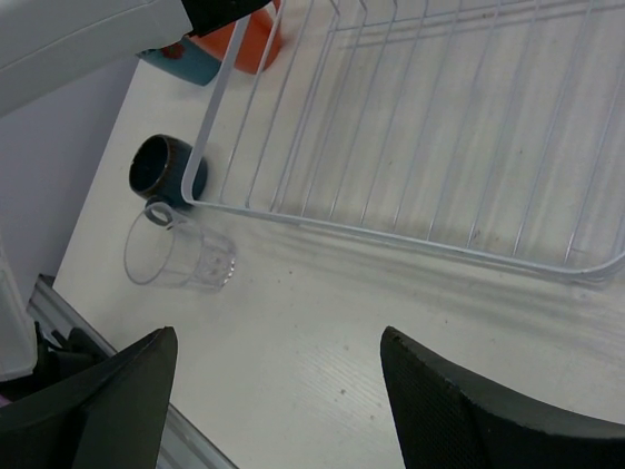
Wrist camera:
Estimate the distance from the fingertips to the dish rack at <455, 128>. A rough figure will do.
About 274mm.
Estimate the distance from the fingertips to the dark blue mug at <161, 158>. A rough figure will do.
About 438mm.
Estimate the distance from the fingertips to the orange mug at <216, 44>. A rough figure will do.
About 414mm.
